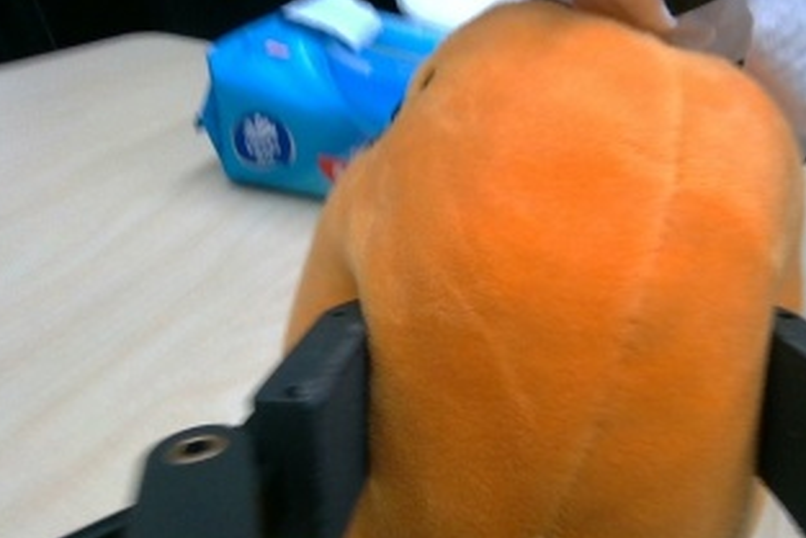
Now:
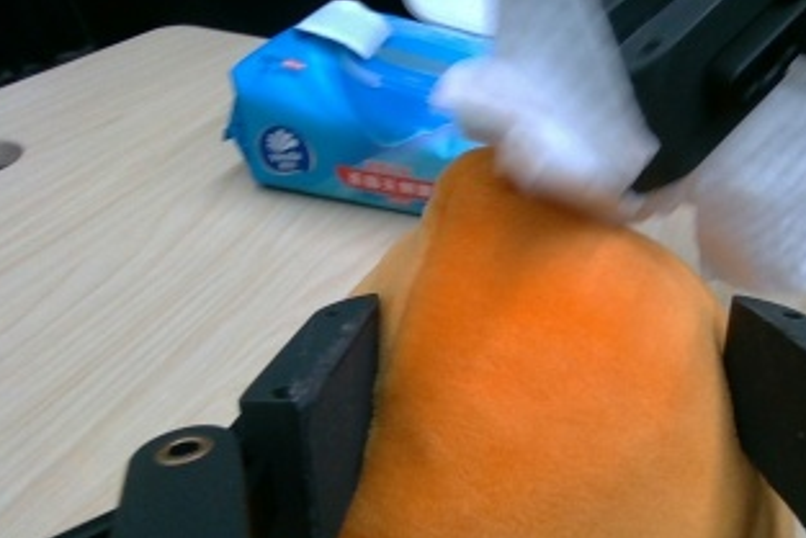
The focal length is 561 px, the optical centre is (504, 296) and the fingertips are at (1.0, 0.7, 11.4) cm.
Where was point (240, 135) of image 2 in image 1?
[213, 123]
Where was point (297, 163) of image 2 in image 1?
[275, 152]
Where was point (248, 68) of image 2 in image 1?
[227, 52]
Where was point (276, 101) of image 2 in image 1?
[256, 87]
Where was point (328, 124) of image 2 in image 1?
[312, 112]
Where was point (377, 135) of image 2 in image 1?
[365, 124]
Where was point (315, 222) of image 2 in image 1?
[292, 218]
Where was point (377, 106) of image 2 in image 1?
[367, 95]
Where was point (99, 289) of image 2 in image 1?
[36, 282]
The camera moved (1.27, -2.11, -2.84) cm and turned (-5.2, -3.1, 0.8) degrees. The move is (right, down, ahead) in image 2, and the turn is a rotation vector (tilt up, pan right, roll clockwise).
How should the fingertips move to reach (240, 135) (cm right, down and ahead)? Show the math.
Match in image 1: (213, 123)
Lens distortion: small
Corrected for the turn = (213, 123) rotated by (5.2, 3.1, -0.8) degrees = (239, 75)
Disparity in y = 75 − 135 = -60 px
Pixels from centre = 75 − 296 = -221 px
Depth = (focal length × move down − pixels from centre × move ahead) / disparity = (561 × (-2.11) − (-221) × (-2.84)) / (-60) = (-1183.71 − 627.64) / (-60) = -1811.35 / (-60) = 30.2 cm
Right of the camera ≈ -14.3 cm
Down from the camera ≈ -8.8 cm
From the fingertips = (right, down, depth) − fingertips = (-14.3, -8.8, 30.2) − (1.0, 0.7, 11.4) = (-15.3, -9.5, 18.8) cm
Between the fingers? no
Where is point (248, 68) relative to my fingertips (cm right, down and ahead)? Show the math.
Match in image 1: (227, 52)
Lens distortion: small
Corrected for the turn = (227, 52) rotated by (5.2, 3.1, -0.8) degrees = (249, 0)
Disparity in y = 0 − 68 = -68 px
Pixels from centre = 0 − 296 = -296 px
Depth = (focal length × move down − pixels from centre × move ahead) / disparity = (561 × (-2.11) − (-296) × (-2.84)) / (-68) = (-1183.71 − 840.64) / (-68) = -2024.35 / (-68) = 29.8 cm
Right of the camera ≈ -13.7 cm
Down from the camera ≈ -12.2 cm
From the fingertips = (right, down, depth) − fingertips = (-13.7, -12.2, 29.8) − (1.0, 0.7, 11.4) = (-14.7, -12.9, 18.4) cm
Between the fingers? no
